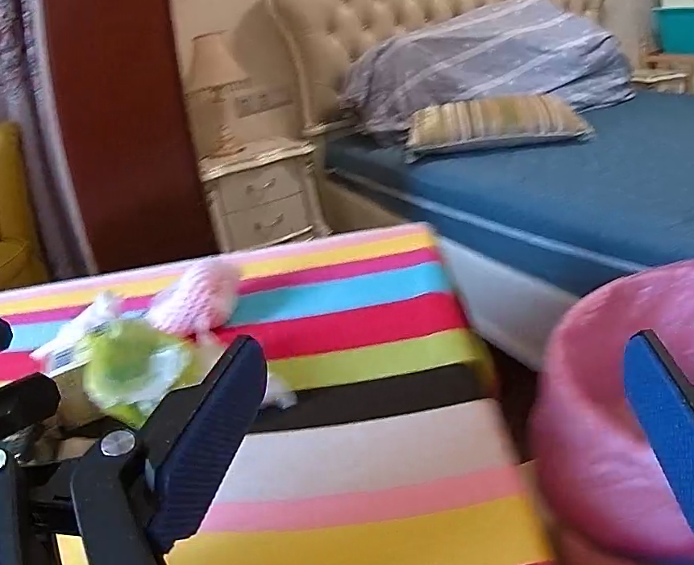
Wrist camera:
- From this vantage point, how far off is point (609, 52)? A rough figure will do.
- around 1.8 metres
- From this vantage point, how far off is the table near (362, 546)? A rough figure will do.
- around 0.2 metres
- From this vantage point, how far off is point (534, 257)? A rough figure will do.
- around 1.0 metres
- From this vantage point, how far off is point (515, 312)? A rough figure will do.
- around 1.1 metres
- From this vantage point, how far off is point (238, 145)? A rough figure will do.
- around 2.0 metres
